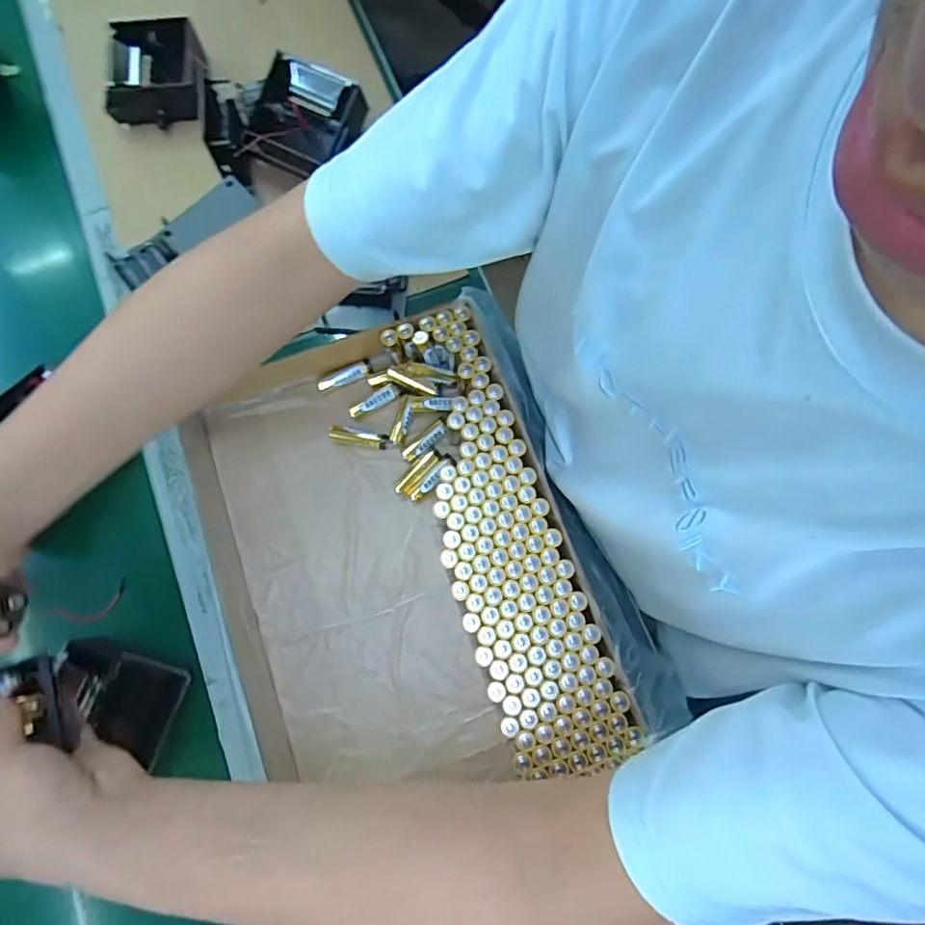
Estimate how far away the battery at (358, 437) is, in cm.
46.8
